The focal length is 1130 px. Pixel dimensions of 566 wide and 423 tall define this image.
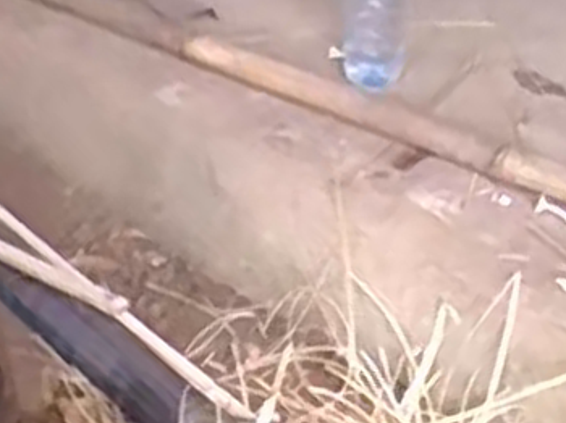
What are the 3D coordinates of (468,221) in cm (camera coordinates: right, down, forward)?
(22.3, 1.3, 134.8)

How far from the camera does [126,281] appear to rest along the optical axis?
1558mm

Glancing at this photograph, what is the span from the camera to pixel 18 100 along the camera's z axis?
1.809m

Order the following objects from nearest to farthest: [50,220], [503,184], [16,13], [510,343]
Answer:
[510,343]
[503,184]
[50,220]
[16,13]

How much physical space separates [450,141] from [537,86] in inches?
8.92

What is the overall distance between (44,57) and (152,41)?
0.668 ft

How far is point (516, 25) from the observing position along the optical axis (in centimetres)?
180.8

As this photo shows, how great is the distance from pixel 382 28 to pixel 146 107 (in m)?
0.377

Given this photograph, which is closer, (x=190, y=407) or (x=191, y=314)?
(x=190, y=407)

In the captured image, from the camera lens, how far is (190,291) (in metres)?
1.545

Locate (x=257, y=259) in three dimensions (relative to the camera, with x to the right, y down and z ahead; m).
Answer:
(-0.033, 0.063, 1.488)

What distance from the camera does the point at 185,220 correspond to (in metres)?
1.692

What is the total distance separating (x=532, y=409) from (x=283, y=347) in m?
0.327

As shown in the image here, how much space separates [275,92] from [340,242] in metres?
0.318

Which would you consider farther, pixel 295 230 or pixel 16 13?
pixel 16 13

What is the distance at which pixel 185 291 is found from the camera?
1.542 m

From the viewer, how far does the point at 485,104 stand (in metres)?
1.597

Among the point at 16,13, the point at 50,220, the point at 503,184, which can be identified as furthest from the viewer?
the point at 16,13

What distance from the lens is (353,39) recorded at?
5.422 ft

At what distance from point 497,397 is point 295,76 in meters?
0.623

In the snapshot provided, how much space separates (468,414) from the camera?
1.265 m

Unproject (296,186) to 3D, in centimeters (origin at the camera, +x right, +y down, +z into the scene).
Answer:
(1.8, -3.2, 147.2)

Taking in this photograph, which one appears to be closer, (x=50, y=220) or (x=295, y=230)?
(x=295, y=230)
